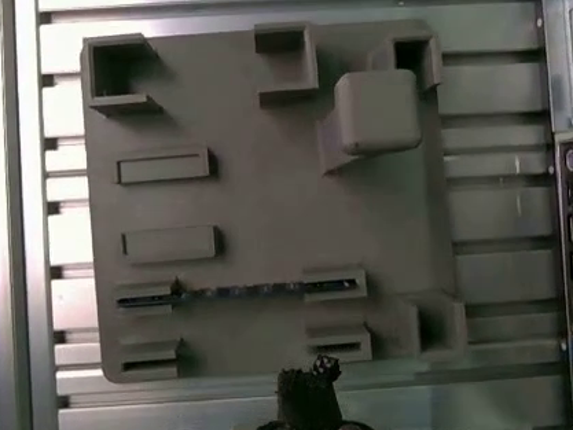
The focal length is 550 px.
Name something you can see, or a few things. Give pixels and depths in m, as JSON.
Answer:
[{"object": "grey tray", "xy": [248, 118], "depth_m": 0.328}]

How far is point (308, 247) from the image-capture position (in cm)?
33.2

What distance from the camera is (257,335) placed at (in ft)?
1.093

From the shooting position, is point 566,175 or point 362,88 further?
point 566,175

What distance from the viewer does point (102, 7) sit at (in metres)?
0.330

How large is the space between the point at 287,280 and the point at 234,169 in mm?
75

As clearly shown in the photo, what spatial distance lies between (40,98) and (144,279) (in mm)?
130

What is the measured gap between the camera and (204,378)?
0.337 m

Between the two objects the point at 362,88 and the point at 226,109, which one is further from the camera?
the point at 226,109

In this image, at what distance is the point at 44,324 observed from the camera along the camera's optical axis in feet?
1.091

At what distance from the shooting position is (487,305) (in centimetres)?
34.6

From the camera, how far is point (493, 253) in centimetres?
34.7

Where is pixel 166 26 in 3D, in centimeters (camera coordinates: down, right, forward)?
(-11.8, -7.5, 33.1)

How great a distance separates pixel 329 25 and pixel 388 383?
0.736 ft

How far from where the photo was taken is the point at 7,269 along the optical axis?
0.329 m

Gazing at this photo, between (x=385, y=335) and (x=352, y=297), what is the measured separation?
31 mm

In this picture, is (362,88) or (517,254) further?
(517,254)

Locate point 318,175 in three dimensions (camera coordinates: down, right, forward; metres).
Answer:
(-0.024, 0.019, 0.331)
